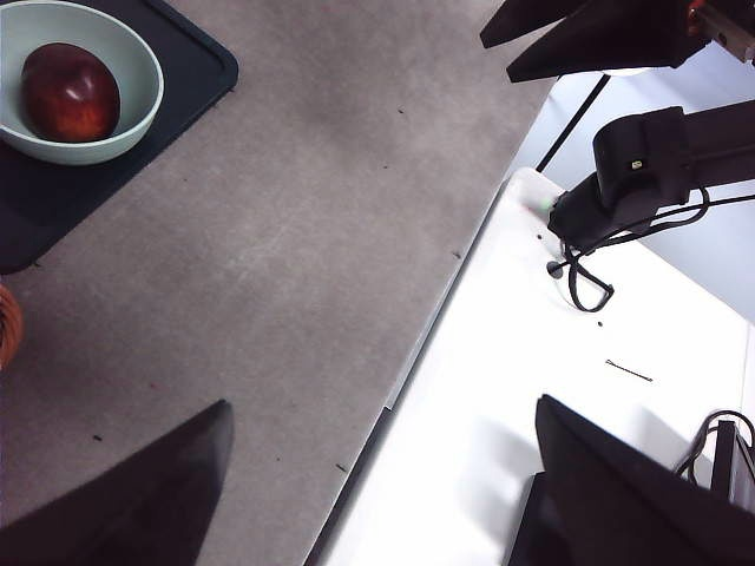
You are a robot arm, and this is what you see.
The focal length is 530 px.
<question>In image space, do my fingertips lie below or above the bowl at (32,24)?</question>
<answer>below</answer>
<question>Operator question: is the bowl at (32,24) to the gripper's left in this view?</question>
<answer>yes</answer>
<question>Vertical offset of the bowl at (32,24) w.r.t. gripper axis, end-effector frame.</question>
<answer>up 4.3 inches</answer>
